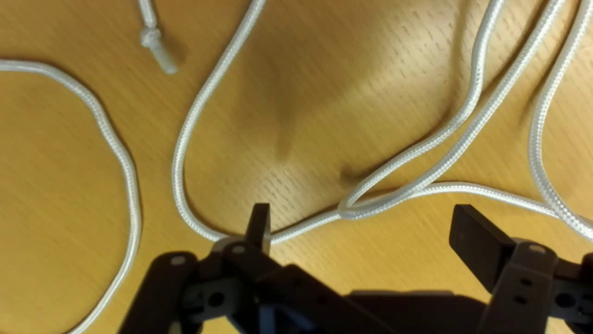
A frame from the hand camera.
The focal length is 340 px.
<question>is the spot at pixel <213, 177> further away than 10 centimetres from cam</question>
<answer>Yes</answer>
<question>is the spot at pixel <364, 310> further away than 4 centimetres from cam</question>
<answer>Yes</answer>
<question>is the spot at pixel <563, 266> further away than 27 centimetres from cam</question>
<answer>No</answer>
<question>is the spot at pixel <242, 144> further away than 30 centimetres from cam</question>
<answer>No</answer>
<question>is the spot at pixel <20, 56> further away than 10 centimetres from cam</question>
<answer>Yes</answer>
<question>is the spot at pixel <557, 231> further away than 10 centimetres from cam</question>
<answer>Yes</answer>
